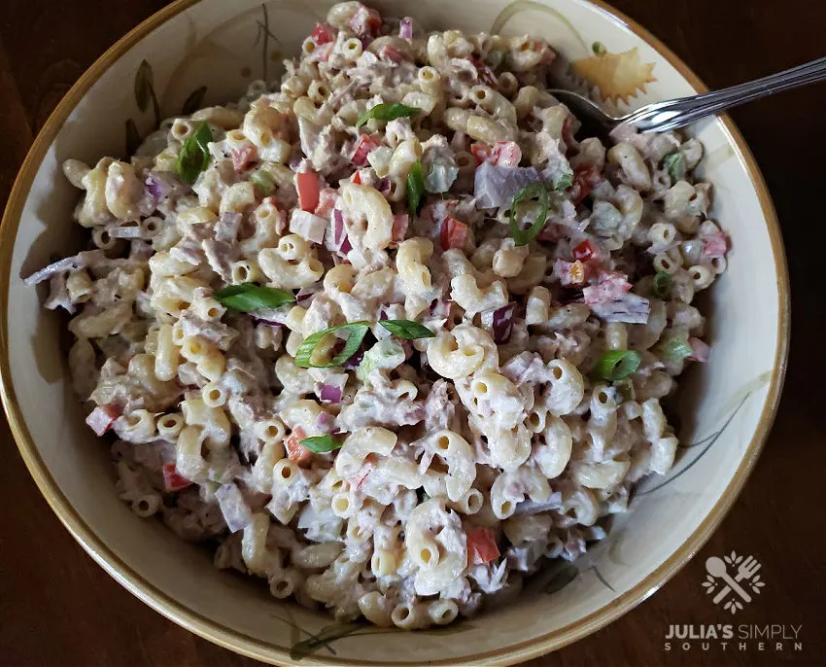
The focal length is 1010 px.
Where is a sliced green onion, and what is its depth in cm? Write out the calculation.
Location: (253, 297)
Opposite edges: (215, 297), (294, 298)
Size in pixels = √((294 − 215)² + (298 − 297)²) = 79 px
Physical size ≈ 2.9 cm
Distance from the camera = focal length × physical size ÷ size in pixels = 1010 × 2.9 ÷ 79 = 37.1 cm
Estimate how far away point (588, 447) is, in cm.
36.0
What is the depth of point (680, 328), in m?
0.383
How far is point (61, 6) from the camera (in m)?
0.445
